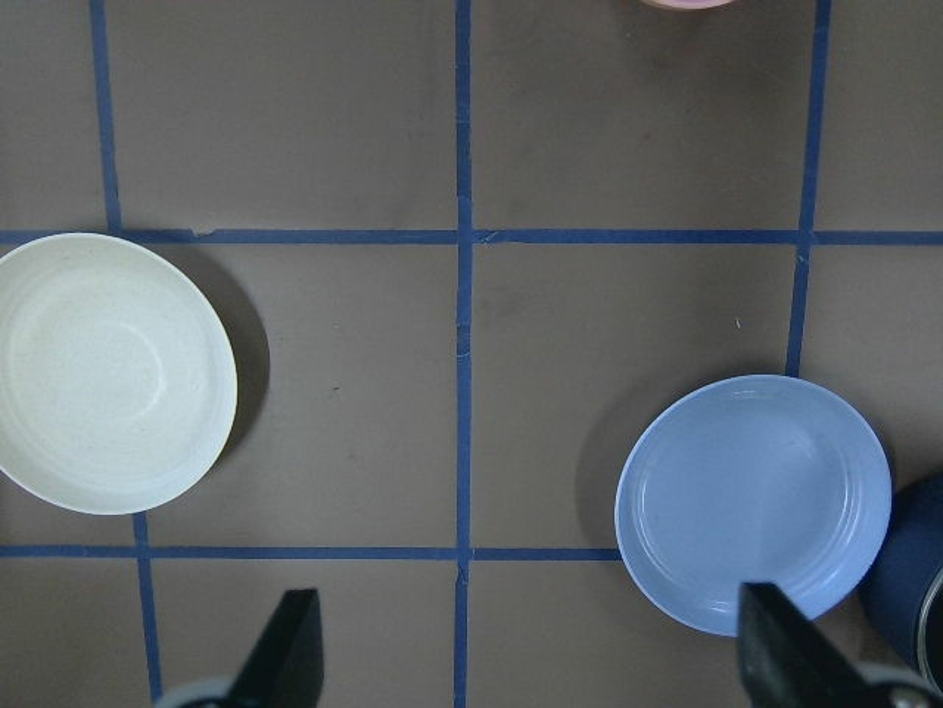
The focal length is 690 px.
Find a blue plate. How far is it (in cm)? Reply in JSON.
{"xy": [752, 503], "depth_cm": 51.2}
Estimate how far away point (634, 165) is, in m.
0.471
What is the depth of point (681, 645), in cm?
54.0
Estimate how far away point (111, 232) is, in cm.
48.3
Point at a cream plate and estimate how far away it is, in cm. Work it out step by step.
Position in the image: (111, 373)
Edge pixels: (118, 239), (118, 515)
Apparent size = 515 − 239 = 276 px
Actual size ≈ 20.0 cm
Distance = focal length × actual size ÷ apparent size = 690 × 20.0 ÷ 276 = 50.0 cm
